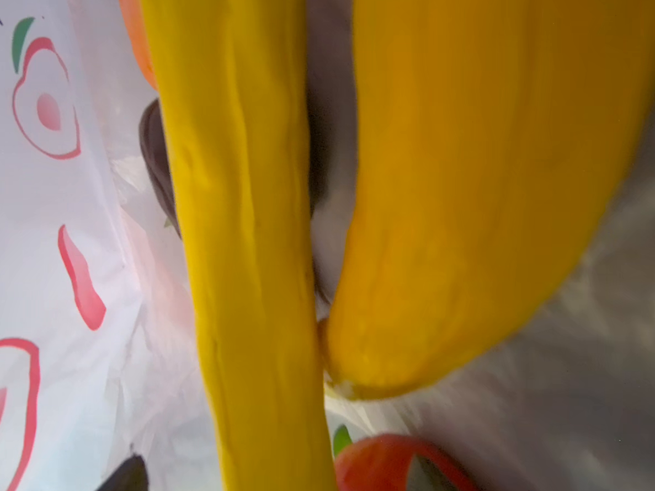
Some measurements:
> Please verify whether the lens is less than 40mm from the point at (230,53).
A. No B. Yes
A.
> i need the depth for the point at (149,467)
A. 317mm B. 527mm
A.
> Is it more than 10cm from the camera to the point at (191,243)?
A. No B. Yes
A.
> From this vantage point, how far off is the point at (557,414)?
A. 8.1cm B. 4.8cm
A.
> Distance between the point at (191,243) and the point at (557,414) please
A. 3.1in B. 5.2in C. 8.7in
A.
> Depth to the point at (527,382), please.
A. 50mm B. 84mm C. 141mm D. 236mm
B.
